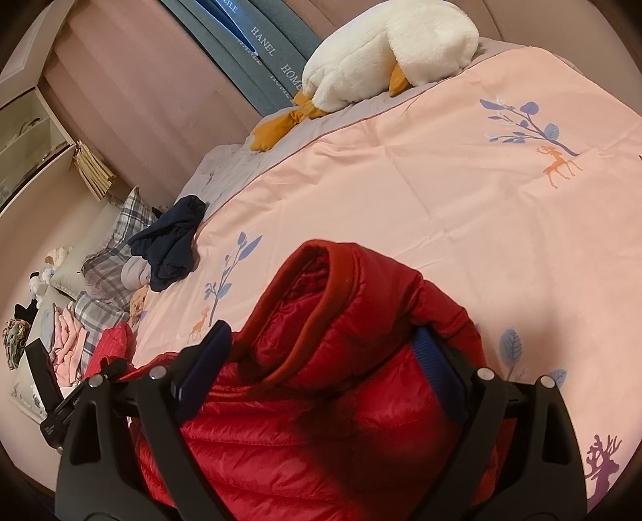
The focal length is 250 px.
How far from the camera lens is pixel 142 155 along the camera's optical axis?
1134 millimetres

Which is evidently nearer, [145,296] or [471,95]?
[471,95]

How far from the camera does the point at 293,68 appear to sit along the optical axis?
2.936ft

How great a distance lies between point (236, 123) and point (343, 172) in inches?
38.13

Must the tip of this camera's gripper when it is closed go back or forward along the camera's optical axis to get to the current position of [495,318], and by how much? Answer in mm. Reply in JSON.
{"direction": "forward", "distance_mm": 22}

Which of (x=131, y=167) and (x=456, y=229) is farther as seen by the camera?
(x=131, y=167)

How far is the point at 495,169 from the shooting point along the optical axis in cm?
22.7

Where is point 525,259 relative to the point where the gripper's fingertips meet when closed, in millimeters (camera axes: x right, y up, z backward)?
(173, 33, -28)

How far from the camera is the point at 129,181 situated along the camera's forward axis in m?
1.235

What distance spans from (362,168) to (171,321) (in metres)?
0.547

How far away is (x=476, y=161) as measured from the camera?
25.4 cm

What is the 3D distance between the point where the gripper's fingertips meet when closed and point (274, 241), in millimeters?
320

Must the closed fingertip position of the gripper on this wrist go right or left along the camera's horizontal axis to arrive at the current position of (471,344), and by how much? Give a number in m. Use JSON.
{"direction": "right", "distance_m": 0.071}

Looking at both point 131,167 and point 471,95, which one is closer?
point 471,95

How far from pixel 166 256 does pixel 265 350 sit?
0.631 m

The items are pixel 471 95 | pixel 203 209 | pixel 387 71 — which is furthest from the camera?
pixel 203 209

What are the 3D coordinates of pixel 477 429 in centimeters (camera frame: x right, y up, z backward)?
(4.2, -4.7, -4.4)

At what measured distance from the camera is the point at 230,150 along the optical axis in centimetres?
116.6

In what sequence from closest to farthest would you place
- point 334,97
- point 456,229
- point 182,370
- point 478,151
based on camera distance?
point 182,370 → point 456,229 → point 478,151 → point 334,97

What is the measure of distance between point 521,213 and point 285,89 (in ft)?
3.832

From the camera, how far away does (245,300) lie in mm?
367

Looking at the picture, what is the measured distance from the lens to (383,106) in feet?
1.351

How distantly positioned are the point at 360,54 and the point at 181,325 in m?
0.713

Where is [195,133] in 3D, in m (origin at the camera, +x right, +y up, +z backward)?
(-0.700, 0.671, -1.111)

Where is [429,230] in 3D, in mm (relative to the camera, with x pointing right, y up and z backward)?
(116, 26, -245)

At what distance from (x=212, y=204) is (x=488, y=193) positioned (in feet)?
2.298

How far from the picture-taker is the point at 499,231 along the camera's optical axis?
18.8 cm
